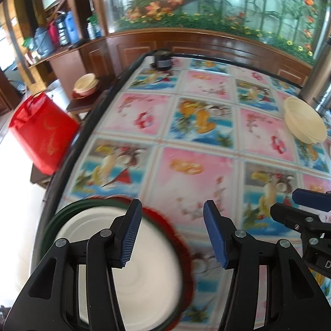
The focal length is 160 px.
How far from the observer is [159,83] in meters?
0.381

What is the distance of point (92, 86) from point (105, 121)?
2.204ft

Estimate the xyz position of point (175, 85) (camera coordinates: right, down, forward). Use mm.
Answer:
(24, -209, 371)

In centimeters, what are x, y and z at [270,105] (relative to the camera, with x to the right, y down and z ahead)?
(28.1, -16.3, 33.1)

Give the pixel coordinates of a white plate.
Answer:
(146, 282)

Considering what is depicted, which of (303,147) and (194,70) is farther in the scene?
(194,70)

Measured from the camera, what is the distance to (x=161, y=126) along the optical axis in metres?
0.301

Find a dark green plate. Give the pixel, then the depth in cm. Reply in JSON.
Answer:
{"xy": [53, 219], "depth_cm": 14.6}

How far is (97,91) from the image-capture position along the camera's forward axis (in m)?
0.832

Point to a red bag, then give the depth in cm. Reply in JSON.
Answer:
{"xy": [41, 132], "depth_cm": 40.6}

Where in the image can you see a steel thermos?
(326, 74)

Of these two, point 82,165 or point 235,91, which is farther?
point 235,91

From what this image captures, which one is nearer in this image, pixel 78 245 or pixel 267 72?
pixel 78 245

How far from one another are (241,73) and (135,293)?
0.603 m

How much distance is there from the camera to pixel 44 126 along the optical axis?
1.336ft

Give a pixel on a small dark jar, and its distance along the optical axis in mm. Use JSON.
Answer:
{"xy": [162, 61], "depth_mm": 388}

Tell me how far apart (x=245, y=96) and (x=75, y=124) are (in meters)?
0.666

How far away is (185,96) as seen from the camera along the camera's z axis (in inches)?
13.56

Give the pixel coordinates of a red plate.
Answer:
(171, 224)

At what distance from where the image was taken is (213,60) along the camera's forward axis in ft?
1.451

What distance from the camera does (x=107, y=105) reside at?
347 millimetres

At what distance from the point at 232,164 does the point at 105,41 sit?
1354 millimetres

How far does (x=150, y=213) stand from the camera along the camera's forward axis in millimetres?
175
